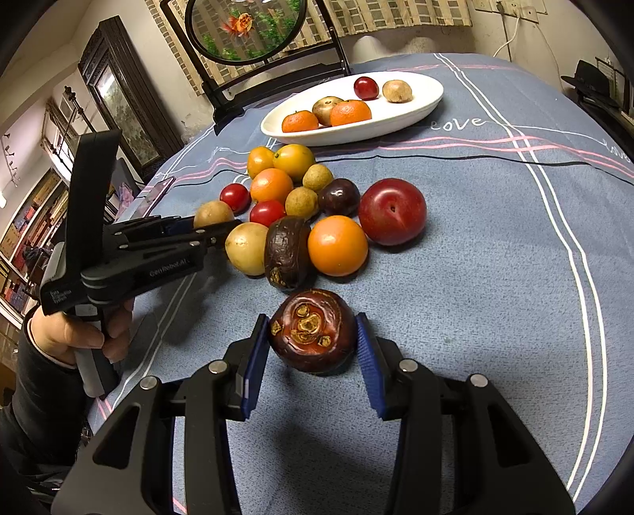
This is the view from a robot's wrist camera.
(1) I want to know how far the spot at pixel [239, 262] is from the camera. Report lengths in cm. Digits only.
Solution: 16.1
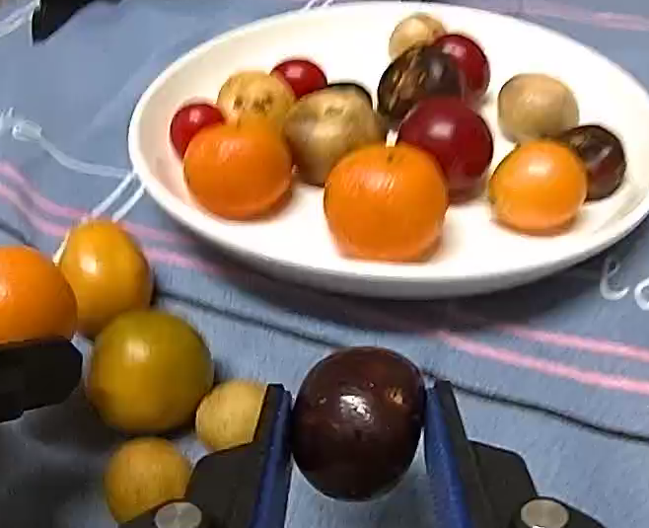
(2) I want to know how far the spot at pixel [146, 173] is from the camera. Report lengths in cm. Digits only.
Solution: 23.3
